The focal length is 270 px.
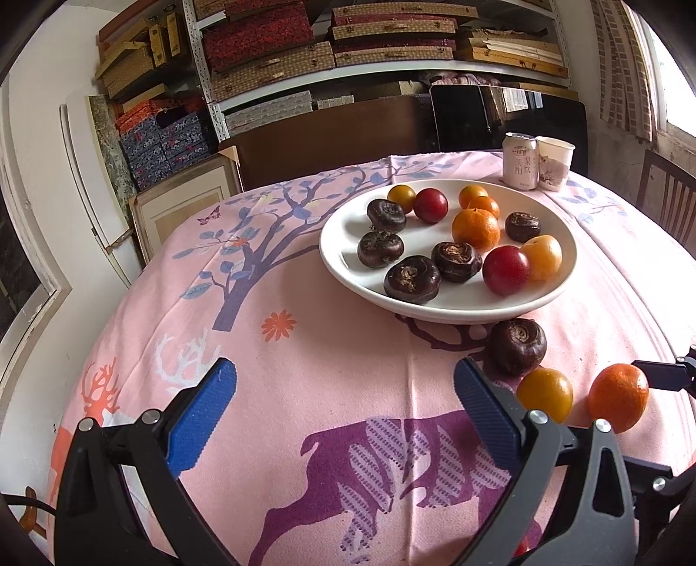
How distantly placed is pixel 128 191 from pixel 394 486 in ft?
5.321

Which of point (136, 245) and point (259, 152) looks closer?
point (259, 152)

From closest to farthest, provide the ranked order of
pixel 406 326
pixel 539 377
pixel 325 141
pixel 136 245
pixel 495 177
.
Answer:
1. pixel 539 377
2. pixel 406 326
3. pixel 495 177
4. pixel 325 141
5. pixel 136 245

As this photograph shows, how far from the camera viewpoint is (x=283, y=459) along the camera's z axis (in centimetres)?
13.2

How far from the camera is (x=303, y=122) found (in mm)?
963

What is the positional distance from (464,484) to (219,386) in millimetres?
130

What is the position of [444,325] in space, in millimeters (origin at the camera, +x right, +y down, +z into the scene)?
(74, 29, 187)

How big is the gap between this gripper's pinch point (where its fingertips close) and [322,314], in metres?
0.093

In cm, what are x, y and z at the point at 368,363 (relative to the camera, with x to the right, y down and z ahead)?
(1.6, 5.2, 17.7)

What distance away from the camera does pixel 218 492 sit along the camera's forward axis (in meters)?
0.115

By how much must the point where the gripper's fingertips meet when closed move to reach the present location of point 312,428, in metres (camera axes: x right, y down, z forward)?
(-0.019, 0.052, 0.016)

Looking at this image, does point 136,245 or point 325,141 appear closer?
point 325,141

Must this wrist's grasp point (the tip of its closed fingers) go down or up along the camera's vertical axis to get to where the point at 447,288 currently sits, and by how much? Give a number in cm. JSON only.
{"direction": "up", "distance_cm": 3.3}

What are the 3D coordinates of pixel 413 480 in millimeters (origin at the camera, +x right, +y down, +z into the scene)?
(36, 102, 110)

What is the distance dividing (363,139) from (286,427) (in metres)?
1.114

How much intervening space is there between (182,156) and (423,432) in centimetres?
143.6

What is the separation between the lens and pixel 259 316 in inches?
9.25

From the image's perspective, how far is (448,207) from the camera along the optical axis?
0.282m

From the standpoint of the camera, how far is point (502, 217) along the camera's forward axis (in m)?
0.273

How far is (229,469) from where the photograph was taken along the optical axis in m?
0.128

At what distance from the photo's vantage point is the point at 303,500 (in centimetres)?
11.1

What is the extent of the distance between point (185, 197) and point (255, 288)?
1061 millimetres

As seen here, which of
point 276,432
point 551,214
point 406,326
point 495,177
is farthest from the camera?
point 495,177

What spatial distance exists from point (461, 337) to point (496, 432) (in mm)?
113

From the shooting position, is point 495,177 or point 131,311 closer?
point 131,311

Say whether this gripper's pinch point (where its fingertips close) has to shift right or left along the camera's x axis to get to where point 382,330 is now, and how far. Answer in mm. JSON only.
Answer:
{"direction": "right", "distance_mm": 28}

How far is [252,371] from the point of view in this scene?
0.617ft
